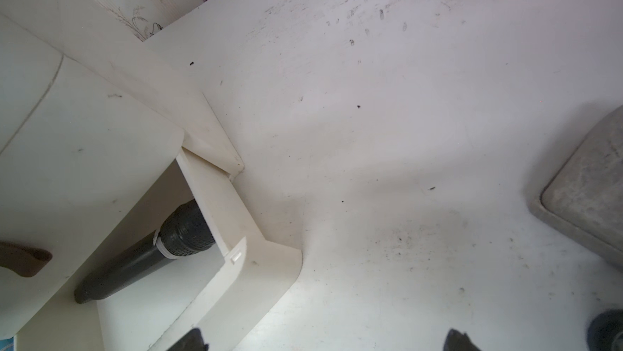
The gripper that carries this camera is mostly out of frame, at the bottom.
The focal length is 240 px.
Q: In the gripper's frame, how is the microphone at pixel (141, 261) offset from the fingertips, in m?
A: 0.181 m left, then 0.062 m down, then 0.125 m forward
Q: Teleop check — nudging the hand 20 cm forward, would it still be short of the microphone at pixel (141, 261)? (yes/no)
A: no
